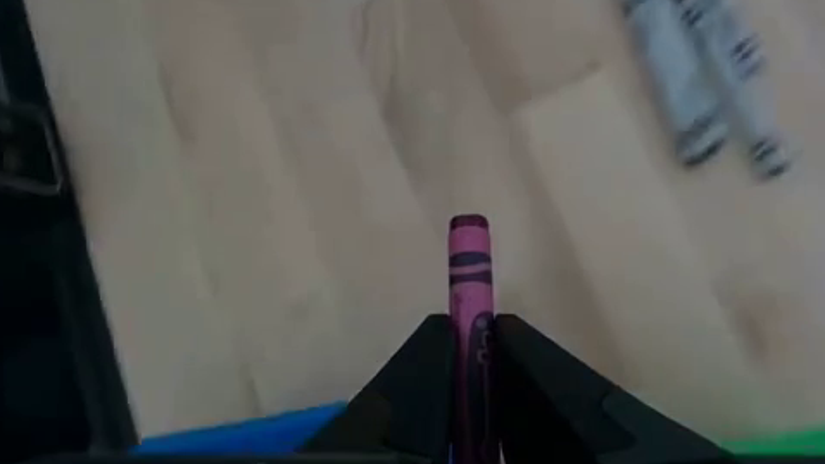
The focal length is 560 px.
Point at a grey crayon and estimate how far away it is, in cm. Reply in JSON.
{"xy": [687, 99], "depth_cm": 21.6}
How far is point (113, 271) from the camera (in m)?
0.25
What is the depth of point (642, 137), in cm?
22.2
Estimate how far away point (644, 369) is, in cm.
20.7
